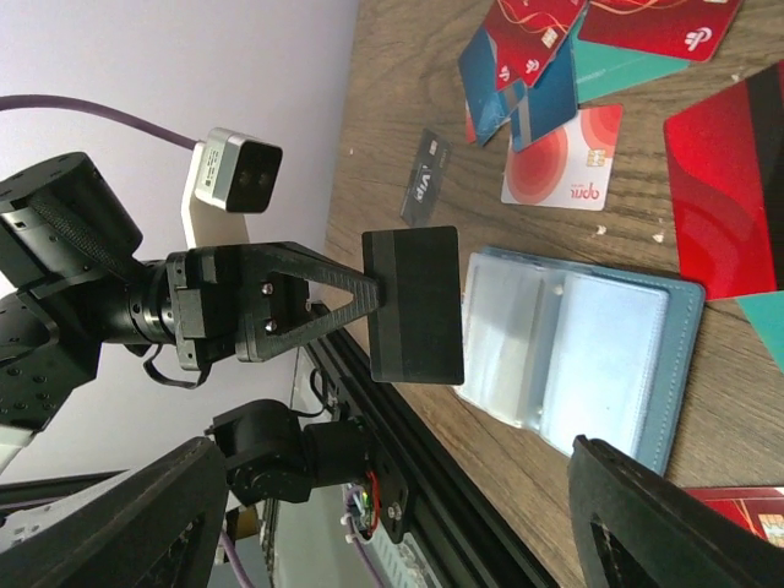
Someone ordered these by distance from the lens, farthest first: the black card @ (434, 152), then the glossy red card @ (687, 30). Is that correct or wrong? -> Correct
The glossy red card @ (687, 30) is not as close as the black card @ (434, 152) to which side edge of the photo, left or right? -> Left
Would moving the gripper leftward in the image take it from the black card @ (434, 152) toward the glossy red card @ (687, 30)? -> No
If someone said the black card @ (434, 152) is nearer the camera than the glossy red card @ (687, 30), would they be right or wrong? -> Wrong
Would turning the camera left reduce the error in centring the card holder @ (570, 358)? -> No
Should someone behind the camera, looking the same way, grab the card holder @ (570, 358) with their right or left hand if they want to reach across their body? -> Left
